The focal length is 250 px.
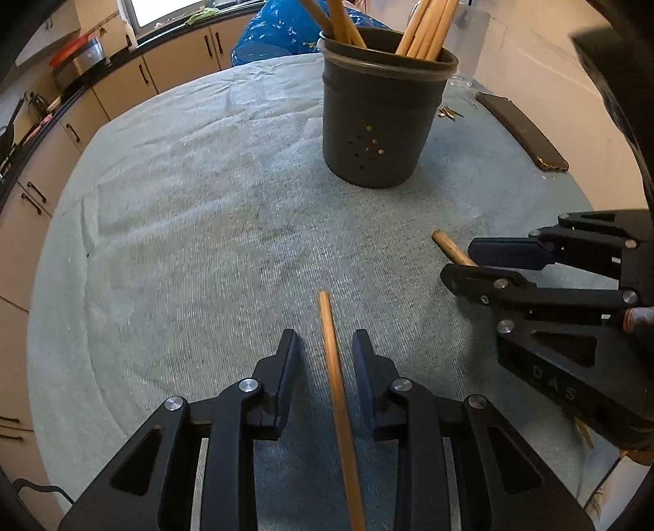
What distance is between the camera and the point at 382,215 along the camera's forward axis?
16.2 centimetres

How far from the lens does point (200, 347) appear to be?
0.126 metres

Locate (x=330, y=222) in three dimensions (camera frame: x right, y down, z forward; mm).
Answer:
(3, -32, 159)

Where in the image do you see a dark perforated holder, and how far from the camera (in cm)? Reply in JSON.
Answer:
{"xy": [379, 114], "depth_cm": 11.5}

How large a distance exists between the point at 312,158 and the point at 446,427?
193 millimetres

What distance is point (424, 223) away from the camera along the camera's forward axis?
0.160 metres

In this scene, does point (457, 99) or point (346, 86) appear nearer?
point (346, 86)

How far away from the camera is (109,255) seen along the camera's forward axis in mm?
152

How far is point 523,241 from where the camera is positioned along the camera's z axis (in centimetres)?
10.7

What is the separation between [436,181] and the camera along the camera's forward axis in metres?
0.177

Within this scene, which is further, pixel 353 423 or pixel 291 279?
pixel 291 279

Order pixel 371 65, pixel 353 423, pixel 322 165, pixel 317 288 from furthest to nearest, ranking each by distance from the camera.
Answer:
pixel 322 165 > pixel 317 288 > pixel 353 423 > pixel 371 65

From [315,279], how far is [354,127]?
0.305 ft

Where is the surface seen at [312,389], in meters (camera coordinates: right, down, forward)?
(-0.006, 0.059, 0.119)

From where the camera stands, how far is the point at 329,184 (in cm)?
17.3

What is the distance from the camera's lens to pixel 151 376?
0.117m

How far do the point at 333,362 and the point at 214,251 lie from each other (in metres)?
0.100

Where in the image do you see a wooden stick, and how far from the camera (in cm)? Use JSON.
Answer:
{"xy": [335, 384], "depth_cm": 11.8}

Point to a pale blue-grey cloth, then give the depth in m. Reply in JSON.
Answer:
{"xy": [196, 228], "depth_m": 0.159}

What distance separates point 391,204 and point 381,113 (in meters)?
0.066
